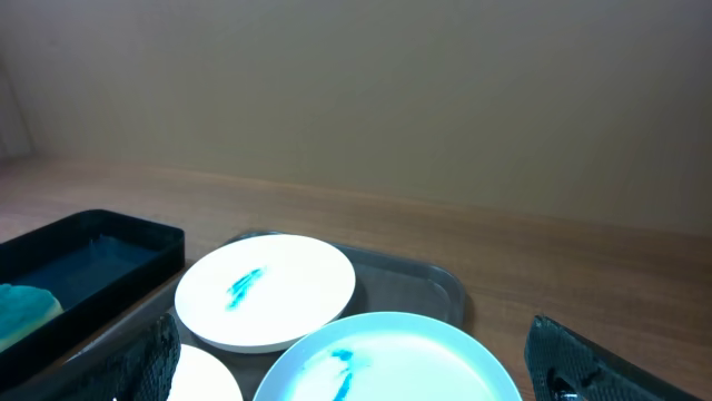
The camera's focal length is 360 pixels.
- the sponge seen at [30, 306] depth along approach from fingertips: 0.183m.
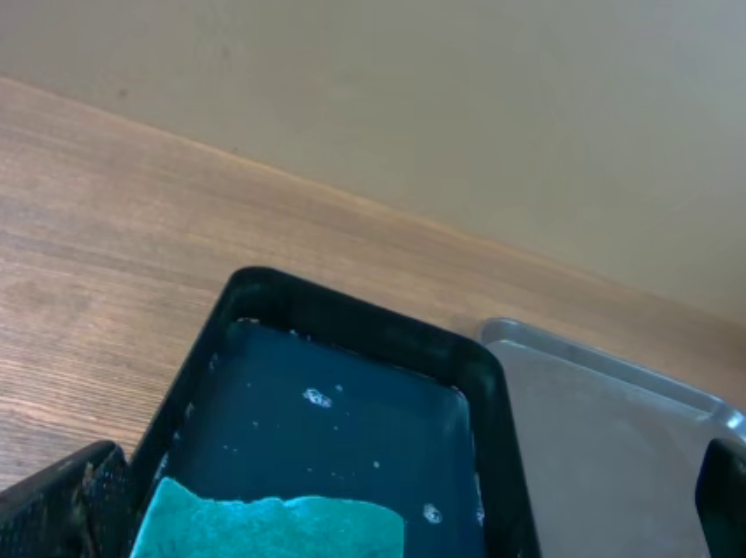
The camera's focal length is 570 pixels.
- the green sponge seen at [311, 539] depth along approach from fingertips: 0.090m.
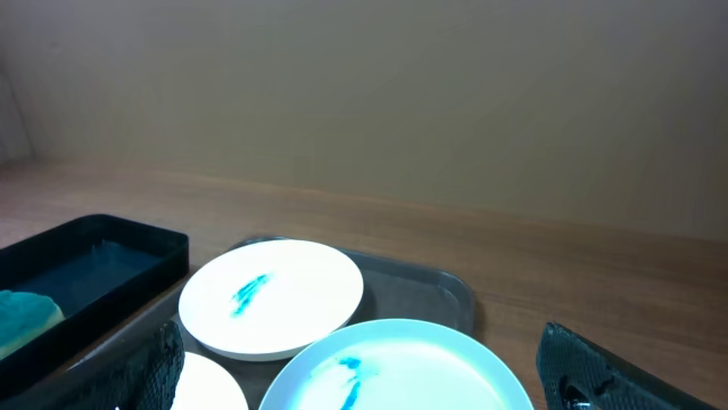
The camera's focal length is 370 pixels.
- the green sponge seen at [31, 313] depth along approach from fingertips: 0.183m.
